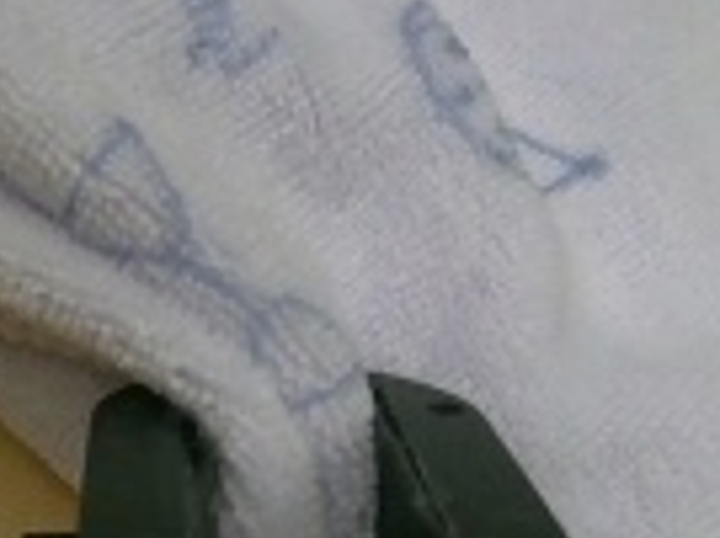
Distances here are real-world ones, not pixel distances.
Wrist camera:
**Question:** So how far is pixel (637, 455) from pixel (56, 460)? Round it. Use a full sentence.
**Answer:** As the crow flies, pixel (637, 455) to pixel (56, 460) is 5 cm.

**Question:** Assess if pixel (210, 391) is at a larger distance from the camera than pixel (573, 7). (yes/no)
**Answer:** no

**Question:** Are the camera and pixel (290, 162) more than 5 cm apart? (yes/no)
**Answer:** yes

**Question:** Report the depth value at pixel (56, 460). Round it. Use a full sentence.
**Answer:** Pixel (56, 460) is at a depth of 11 cm.

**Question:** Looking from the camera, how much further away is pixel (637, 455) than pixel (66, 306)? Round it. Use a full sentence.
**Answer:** Compared with pixel (66, 306), pixel (637, 455) is farther from the lens by 2 cm.

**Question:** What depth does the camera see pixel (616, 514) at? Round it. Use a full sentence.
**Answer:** The camera is separated from pixel (616, 514) by 10 cm.

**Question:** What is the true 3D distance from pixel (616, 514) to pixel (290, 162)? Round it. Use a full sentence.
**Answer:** The straight-line distance between pixel (616, 514) and pixel (290, 162) is 4 cm.

